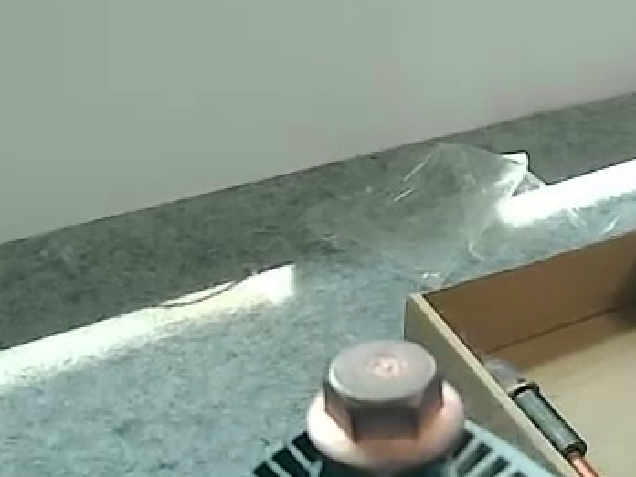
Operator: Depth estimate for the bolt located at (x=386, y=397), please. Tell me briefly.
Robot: Approximately 0.107 m.
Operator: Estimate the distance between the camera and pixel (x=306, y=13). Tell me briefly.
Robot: Around 0.504 m.
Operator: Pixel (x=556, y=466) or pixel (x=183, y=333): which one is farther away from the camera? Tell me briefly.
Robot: pixel (x=183, y=333)
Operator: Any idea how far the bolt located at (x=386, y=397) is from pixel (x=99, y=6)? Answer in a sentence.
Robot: I get 0.391 m.
